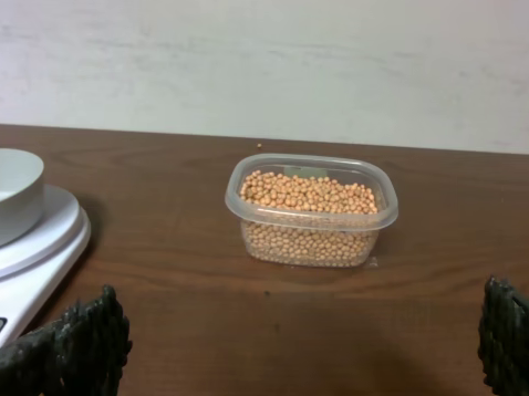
Q1. Determine whether the scale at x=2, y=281 is positioned to the right of the gripper in the frame. Write 1 for yes and 0 for no.
A1. 0

Q2. After going 11 cm forward, am I still short of the scale? Write 1 for yes and 0 for no.
A2. 1

